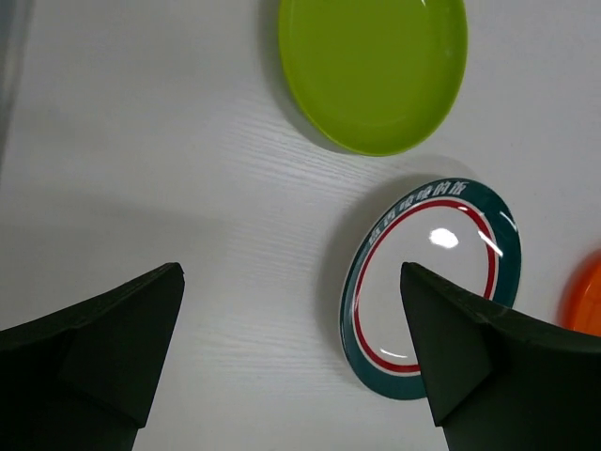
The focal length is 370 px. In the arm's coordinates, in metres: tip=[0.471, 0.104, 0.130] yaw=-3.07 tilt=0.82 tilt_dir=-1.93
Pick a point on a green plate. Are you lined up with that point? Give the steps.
Green plate: at (374, 68)
Where the gripper would land if it went straight down: (230, 231)
Error right in the image ~ 0.105 m
Error up in the image ~ 0.112 m
Image right, in the arm's axes = (cos(yaw), sin(yaw)) = (cos(-3.07), sin(-3.07)) = (-0.997, -0.072)
Image up, in the arm's axes = (-sin(yaw), cos(yaw)) = (0.072, -0.997)
Move = error right * image right + error up * image up = 0.105 * (-0.997, -0.072) + 0.112 * (0.072, -0.997) = (-0.097, -0.119) m
Goal = tip + move = (0.471, 0.104) + (-0.097, -0.119) = (0.374, -0.015) m
Length of the move = sqrt((-0.097)**2 + (-0.119)**2) = 0.154 m
Lined up (within 0.02 m)? 0.154 >= 0.02, so no
